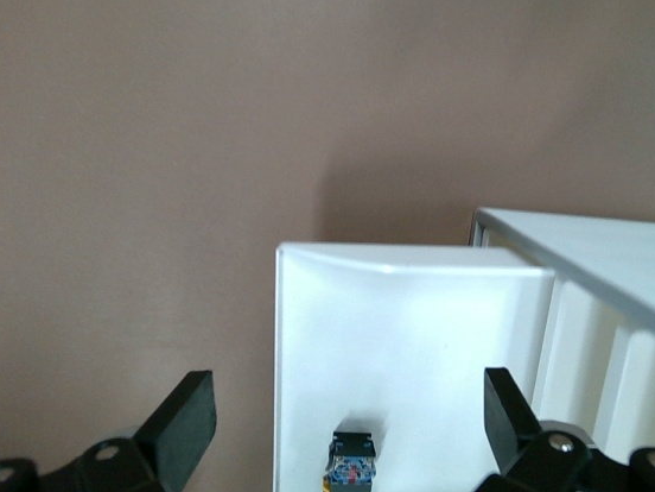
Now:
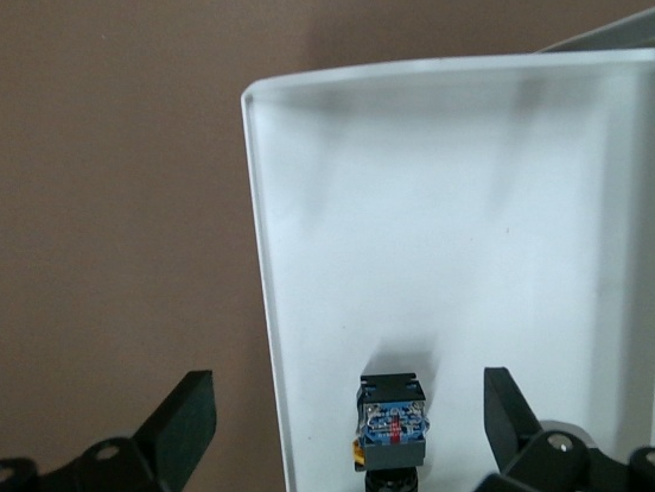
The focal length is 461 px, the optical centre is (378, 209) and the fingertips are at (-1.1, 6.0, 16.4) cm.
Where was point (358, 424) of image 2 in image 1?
[328, 465]
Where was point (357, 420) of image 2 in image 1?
[328, 462]
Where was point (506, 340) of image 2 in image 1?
[438, 417]
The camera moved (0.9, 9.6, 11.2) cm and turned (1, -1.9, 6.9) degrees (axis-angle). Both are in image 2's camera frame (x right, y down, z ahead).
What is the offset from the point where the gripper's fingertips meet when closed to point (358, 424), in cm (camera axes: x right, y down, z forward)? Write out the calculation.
Match in image 1: (328, 465)
Lens distortion: small
Without the rotation = (328, 465) rotated by (-1, 1.9, -6.9) degrees = (375, 478)
Parallax in y = 478 − 424 = 54 px
Pixels from centre = 478 − 209 = 269 px
Depth = (focal length × move down − pixels from centre × move ahead) / parallax = (461 × 9.6 − 269 × 11.2) / 54 = (4425.6 − 3012.8) / 54 = 1412.8 / 54 = 26.2 cm
Right of the camera = (x − centre x) × depth / focal length = (358 − 378) × 26.2 / 461 = -1.1 cm
Down from the camera = (y − centre y) × depth / focal length = (424 − 209) × 26.2 / 461 = 12.2 cm
Offset = (right, down, depth) − fingertips = (-1.1, 12.2, 26.2) − (-1.1, 6.0, 16.4) = (0.0, 6.2, 9.8) cm
Would the fingertips close on that exact spot? no
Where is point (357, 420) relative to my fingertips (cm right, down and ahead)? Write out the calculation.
Match in image 1: (328, 462)
Lens distortion: small
Without the rotation = (328, 462) rotated by (-1, 1.9, -6.9) degrees = (374, 475)
Parallax in y = 475 − 420 = 55 px
Pixels from centre = 475 − 209 = 266 px
Depth = (focal length × move down − pixels from centre × move ahead) / parallax = (461 × 9.6 − 266 × 11.2) / 55 = (4425.6 − 2979.2) / 55 = 1446.4 / 55 = 26.3 cm
Right of the camera = (x − centre x) × depth / focal length = (357 − 378) × 26.3 / 461 = -1.2 cm
Down from the camera = (y − centre y) × depth / focal length = (420 − 209) × 26.3 / 461 = 12.0 cm
Offset = (right, down, depth) − fingertips = (-1.2, 12.0, 26.3) − (-1.1, 6.0, 16.4) = (-0.1, 6.0, 9.9) cm
Would the fingertips close on that exact spot? no
